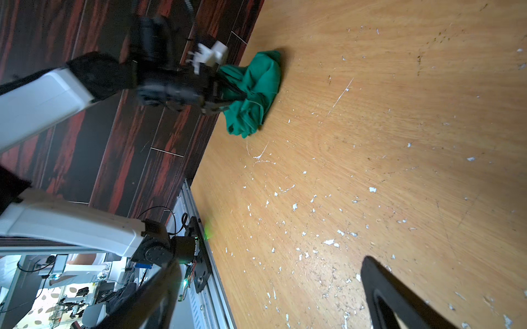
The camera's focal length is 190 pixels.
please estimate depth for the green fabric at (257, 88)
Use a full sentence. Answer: The green fabric at (257, 88) lies at roughly 0.397 meters from the camera.
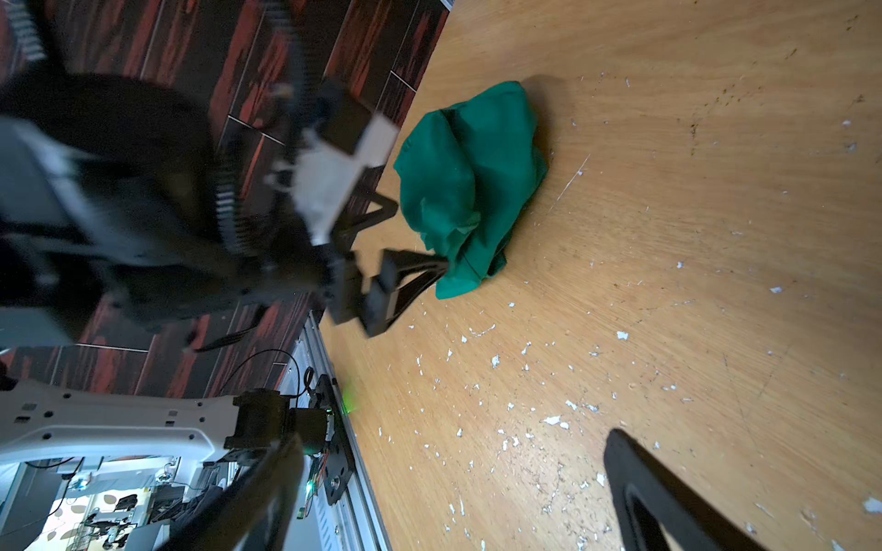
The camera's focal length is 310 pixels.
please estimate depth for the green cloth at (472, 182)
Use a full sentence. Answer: The green cloth at (472, 182) lies at roughly 0.298 meters from the camera.
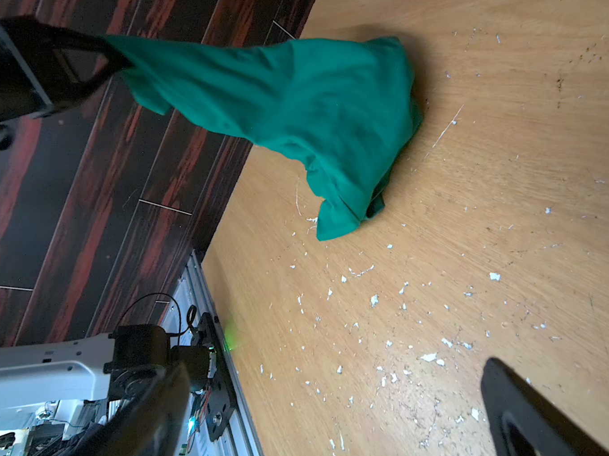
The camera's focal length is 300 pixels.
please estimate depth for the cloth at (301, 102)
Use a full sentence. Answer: The cloth at (301, 102) lies at roughly 0.323 meters from the camera.
